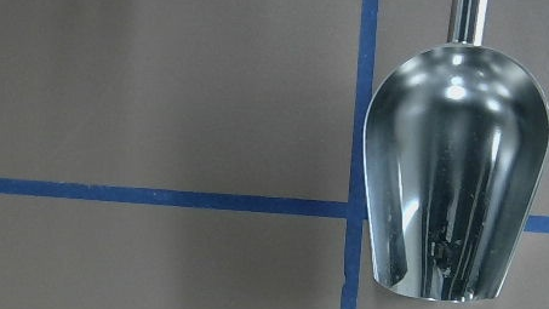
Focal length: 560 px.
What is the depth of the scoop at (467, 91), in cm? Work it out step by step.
Actual size ≈ 8.4 cm
Edge pixels: (377, 91), (542, 91)
Size in the image = 542 - 377 = 165 px
Depth = focal length × actual size / size in the image = 560 × 8.4 / 165 = 28.5 cm
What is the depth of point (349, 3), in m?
0.345
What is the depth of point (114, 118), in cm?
35.8
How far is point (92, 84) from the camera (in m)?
0.360
